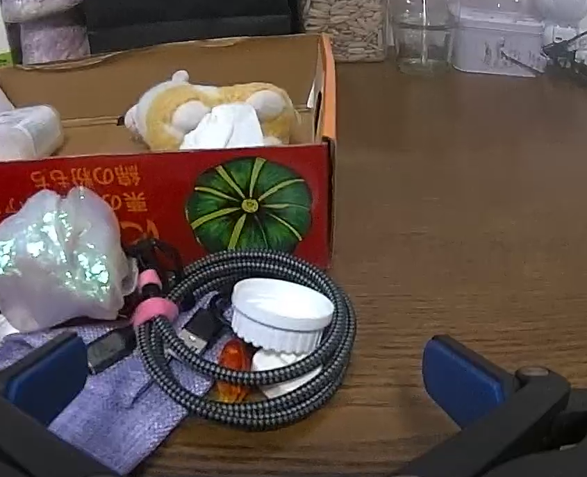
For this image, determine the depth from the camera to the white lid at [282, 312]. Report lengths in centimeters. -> Roughly 19.8 cm
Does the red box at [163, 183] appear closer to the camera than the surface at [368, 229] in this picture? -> Yes
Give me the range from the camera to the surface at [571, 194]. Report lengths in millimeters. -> Roughly 315 mm
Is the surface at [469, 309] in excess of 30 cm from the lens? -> No
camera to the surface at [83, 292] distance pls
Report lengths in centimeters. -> Roughly 18.6 cm
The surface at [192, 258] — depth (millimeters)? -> Roughly 257 mm
